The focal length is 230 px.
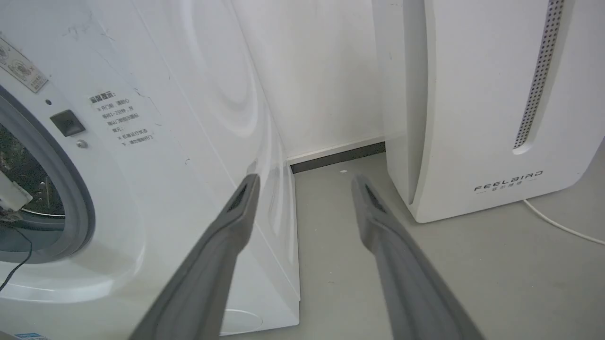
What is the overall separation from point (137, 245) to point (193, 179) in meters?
0.164

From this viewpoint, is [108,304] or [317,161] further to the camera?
[317,161]

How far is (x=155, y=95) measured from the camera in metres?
0.191

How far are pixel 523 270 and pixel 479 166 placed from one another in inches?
8.57

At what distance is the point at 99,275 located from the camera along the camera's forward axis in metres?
0.348

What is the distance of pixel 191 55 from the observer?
10.78 inches

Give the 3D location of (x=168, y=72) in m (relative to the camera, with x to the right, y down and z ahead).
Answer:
(-0.125, -0.090, 0.215)

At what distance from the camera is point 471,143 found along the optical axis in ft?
1.342

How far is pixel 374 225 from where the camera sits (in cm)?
8.4

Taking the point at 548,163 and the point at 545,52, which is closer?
the point at 545,52

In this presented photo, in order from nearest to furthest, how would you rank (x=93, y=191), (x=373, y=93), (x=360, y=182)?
(x=360, y=182) < (x=93, y=191) < (x=373, y=93)

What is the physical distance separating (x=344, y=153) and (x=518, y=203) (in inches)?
18.97

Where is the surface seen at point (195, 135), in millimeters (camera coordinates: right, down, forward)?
(-108, -33, 236)

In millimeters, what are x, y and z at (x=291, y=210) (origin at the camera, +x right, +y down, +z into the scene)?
(-27, 116, 625)

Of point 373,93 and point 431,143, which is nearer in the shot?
point 431,143

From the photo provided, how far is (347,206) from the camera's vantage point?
677 millimetres

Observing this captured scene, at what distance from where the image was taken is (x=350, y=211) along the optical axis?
0.662 m

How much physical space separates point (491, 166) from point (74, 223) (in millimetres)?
682

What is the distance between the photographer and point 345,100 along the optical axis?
2.332ft

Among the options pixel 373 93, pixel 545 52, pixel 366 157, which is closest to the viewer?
pixel 545 52

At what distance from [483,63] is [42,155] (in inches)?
21.67

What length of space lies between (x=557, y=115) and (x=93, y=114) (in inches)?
25.42

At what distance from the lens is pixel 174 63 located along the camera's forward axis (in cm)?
23.0
